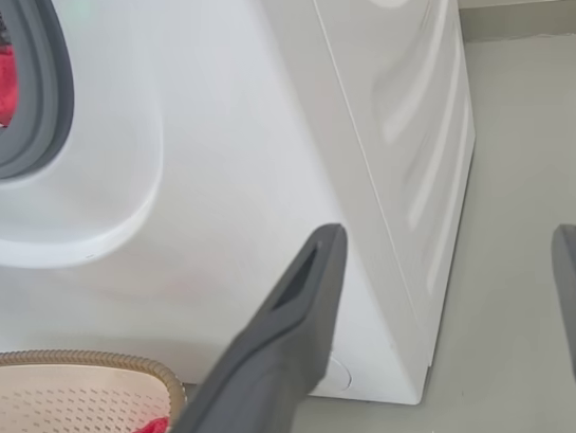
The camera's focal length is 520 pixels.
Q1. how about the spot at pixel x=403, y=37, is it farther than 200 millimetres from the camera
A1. yep

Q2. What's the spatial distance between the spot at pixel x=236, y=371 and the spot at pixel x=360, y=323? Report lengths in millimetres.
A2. They're about 322 millimetres apart.

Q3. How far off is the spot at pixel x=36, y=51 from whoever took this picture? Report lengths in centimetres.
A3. Roughly 32.0 centimetres.

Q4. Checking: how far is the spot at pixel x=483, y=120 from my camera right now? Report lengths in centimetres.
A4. Somewhere near 72.1 centimetres.

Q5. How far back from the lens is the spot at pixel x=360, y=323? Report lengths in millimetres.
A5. It's about 385 millimetres away.

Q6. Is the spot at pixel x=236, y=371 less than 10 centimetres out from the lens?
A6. yep

